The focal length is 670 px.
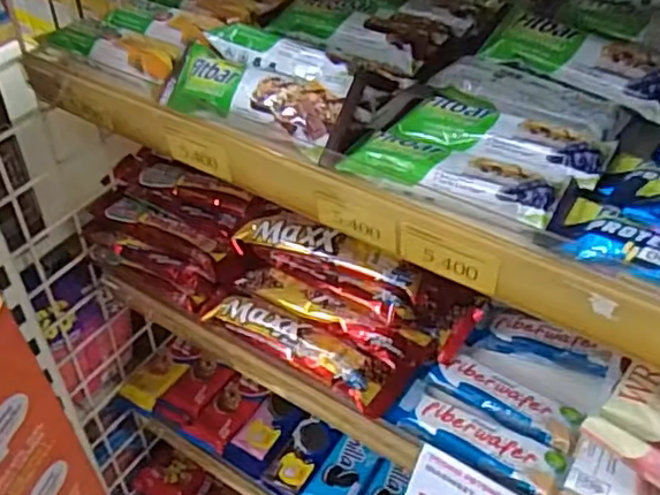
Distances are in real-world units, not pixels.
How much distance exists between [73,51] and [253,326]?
245 millimetres

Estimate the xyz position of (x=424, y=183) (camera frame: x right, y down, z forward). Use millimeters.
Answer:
(50, -34, 359)

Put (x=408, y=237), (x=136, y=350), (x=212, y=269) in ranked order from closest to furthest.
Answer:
1. (x=408, y=237)
2. (x=212, y=269)
3. (x=136, y=350)

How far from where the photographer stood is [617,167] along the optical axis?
392mm

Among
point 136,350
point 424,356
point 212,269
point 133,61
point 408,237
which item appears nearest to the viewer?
point 408,237

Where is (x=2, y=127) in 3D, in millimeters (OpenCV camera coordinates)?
(-252, -93, 503)

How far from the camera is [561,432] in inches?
19.14

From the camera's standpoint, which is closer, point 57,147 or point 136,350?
point 57,147

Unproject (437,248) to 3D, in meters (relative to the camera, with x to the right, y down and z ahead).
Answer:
(0.056, 0.000, 0.360)

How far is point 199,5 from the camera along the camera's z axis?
521 mm

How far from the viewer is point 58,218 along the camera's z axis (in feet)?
1.913

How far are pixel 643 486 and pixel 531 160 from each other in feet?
0.670

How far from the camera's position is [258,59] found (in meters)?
0.429

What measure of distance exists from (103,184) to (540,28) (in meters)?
0.399

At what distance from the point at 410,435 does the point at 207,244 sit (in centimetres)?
23.1

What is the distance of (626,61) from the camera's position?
41.3 cm

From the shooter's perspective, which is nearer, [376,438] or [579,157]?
[579,157]

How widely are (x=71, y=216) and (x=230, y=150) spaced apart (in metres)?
0.255

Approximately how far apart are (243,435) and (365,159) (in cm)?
42.5

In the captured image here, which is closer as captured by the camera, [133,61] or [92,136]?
[133,61]

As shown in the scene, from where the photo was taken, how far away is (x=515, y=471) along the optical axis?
0.456 m

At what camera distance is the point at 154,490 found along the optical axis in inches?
32.88

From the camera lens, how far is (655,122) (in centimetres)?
40.7
